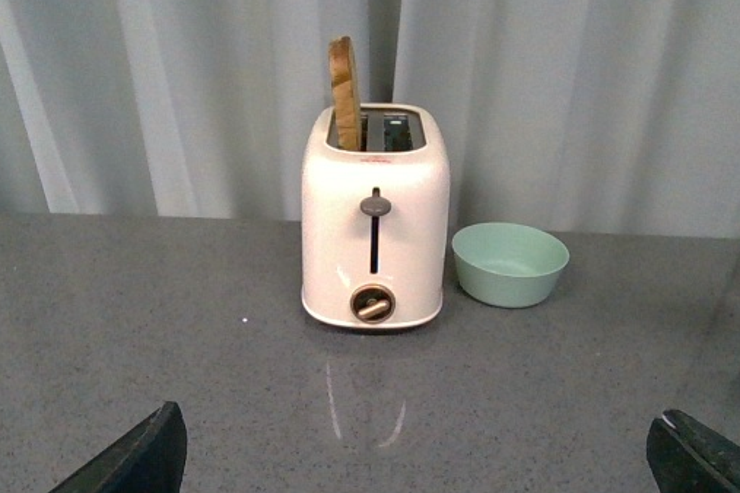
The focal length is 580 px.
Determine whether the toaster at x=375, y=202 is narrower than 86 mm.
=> No
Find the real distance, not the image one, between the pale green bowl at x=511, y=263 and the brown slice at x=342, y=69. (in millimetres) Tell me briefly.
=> That's roughly 299 mm.
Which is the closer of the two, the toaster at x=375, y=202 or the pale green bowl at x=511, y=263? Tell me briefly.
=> Should be the toaster.
